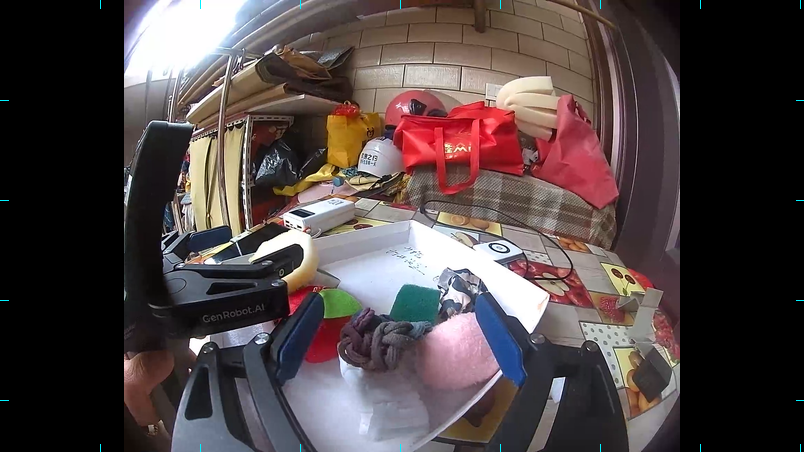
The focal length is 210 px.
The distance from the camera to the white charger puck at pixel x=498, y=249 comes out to 34.9 centimeters.
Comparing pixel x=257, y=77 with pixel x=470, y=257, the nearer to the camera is pixel x=470, y=257.
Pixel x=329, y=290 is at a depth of 15.5 centimeters.
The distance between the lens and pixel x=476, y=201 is 61.0 centimeters.
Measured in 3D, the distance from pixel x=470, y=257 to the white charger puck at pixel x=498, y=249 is 11.8 centimeters.
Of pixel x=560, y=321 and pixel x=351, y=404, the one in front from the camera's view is pixel x=351, y=404.
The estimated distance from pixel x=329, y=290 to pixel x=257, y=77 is 74.8 centimeters.
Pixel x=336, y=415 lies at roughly 10.9 centimeters from the camera.
